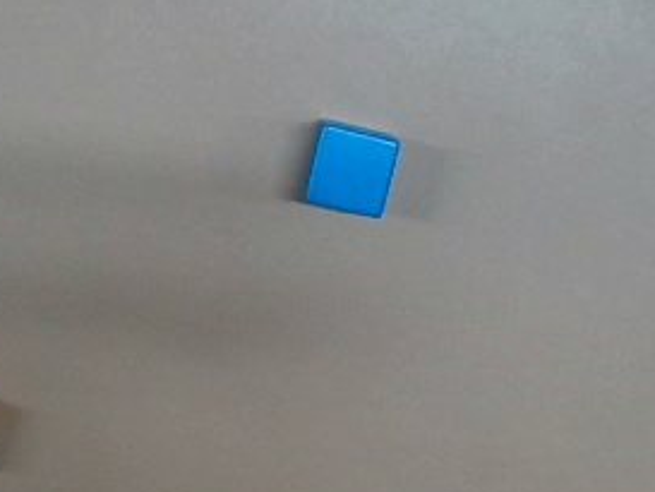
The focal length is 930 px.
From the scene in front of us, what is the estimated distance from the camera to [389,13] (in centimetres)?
59.7

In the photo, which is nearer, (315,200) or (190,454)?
(315,200)

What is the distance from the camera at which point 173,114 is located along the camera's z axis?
61.1cm

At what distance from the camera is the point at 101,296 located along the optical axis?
25.07 inches

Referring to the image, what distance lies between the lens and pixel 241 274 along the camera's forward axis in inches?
24.92

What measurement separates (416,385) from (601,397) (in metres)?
0.13

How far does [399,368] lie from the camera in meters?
0.65

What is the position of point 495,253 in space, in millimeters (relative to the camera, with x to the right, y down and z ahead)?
(113, 5, 629)

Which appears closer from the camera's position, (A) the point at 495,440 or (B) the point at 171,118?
(B) the point at 171,118

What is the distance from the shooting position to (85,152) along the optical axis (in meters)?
0.62

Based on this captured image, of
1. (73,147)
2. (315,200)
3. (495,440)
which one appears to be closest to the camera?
(315,200)

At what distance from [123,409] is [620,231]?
363 millimetres

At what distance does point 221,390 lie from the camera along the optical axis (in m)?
0.65

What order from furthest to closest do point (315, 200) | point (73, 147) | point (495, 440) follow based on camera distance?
point (495, 440)
point (73, 147)
point (315, 200)

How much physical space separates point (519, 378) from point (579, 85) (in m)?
0.20

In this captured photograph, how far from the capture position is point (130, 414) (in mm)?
654

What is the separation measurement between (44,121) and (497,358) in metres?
0.35

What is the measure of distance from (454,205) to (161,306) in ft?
0.69

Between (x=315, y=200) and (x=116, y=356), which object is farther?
(x=116, y=356)

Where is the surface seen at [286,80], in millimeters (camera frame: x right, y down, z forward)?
(-27, -109, 606)

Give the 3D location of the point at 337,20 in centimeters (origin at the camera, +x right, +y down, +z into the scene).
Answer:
(0.6, -14.6, 59.8)

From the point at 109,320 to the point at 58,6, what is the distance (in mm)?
213

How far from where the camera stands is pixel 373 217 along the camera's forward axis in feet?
1.91
